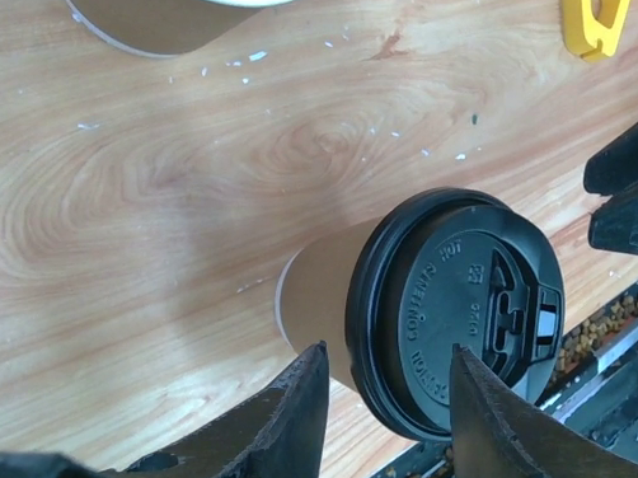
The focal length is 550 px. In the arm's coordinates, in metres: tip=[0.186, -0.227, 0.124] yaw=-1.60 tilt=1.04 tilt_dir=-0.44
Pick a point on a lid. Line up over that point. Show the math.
Lid: at (455, 312)
Spot straight below the gripper: (348, 352)
Error right in the picture ≈ 0.035 m
Error up in the picture ≈ 0.013 m
Picture right, in the arm's axes = (cos(yaw), sin(yaw)) = (cos(-1.60), sin(-1.60)) = (-0.029, -1.000)
Picture up, in the arm's axes = (-sin(yaw), cos(yaw)) = (1.000, -0.029)
Move = error right × picture right + error up × picture up = 0.035 × (-0.029, -1.000) + 0.013 × (1.000, -0.029) = (0.012, -0.035) m
Goal = tip + move = (0.186, -0.227) + (0.012, -0.035) = (0.198, -0.262) m
Distance to move = √(0.012² + (-0.035)²) = 0.037 m
Lined up to begin with (within 0.02 m)? 0.037 ≥ 0.02, so no
